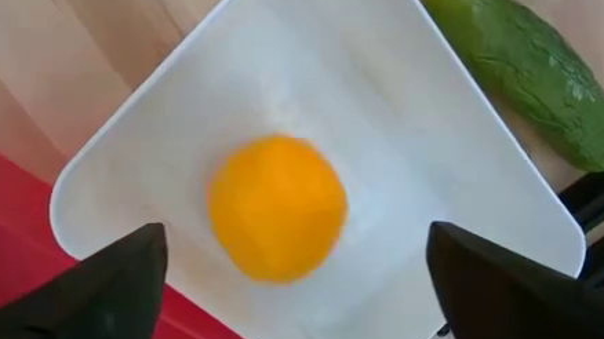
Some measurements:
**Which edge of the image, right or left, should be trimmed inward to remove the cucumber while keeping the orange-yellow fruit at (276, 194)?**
Right.

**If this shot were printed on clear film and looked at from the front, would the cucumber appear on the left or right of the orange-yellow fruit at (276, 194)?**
Right.

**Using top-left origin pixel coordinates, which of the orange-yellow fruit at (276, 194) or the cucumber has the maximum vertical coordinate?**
The orange-yellow fruit.

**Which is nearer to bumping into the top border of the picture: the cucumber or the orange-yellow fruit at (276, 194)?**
The cucumber.

